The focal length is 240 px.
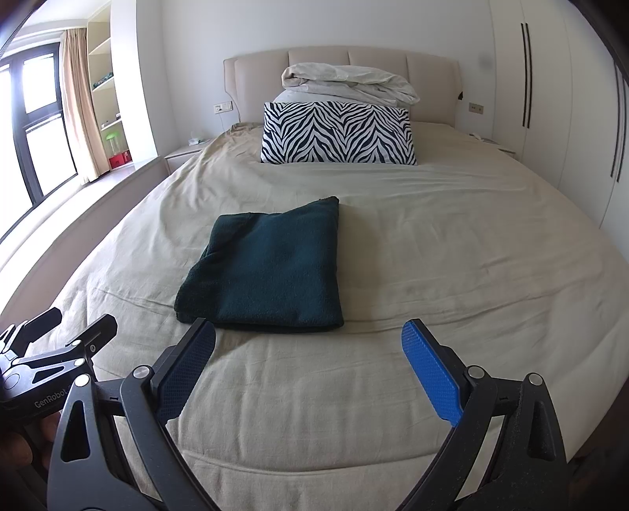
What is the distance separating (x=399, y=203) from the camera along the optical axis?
1.795 ft

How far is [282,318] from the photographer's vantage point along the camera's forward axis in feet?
0.961

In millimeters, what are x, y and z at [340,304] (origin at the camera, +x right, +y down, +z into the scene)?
(44, 68, 306)

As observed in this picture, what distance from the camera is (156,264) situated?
416 mm

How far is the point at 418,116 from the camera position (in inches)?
61.55

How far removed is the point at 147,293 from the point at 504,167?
1284mm

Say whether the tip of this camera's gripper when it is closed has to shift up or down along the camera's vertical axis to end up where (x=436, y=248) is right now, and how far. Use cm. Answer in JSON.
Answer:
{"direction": "up", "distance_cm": 4.3}

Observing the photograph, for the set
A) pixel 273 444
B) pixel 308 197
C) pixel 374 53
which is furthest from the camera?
pixel 374 53

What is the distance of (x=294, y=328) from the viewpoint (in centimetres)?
30.4

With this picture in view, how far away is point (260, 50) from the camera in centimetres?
143.5

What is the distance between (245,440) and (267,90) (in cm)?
197.6

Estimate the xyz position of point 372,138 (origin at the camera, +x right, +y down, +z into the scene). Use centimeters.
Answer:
(24.0, -41.4, 79.3)

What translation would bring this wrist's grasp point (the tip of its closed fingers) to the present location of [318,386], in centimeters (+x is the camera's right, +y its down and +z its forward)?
(1.2, 11.1, 10.8)

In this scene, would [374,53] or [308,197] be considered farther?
[374,53]

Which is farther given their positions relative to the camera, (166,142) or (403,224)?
(166,142)

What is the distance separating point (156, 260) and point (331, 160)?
0.677 meters

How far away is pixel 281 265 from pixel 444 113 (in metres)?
2.022

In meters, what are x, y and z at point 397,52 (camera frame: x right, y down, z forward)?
(0.694, -1.527, 1.283)

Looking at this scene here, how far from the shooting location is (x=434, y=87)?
1.402 metres

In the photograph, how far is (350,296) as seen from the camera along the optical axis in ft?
1.113

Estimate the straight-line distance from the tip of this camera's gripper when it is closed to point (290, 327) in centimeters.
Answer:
18.8

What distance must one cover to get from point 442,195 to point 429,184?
70 mm

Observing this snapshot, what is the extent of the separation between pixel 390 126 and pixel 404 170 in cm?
21.5

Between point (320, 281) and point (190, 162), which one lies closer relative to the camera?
point (320, 281)

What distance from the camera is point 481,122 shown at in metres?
1.596

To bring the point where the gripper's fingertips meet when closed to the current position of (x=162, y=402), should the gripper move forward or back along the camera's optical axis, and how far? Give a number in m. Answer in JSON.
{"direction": "back", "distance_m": 0.072}

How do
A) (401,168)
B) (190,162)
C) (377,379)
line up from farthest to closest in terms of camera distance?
1. (190,162)
2. (401,168)
3. (377,379)
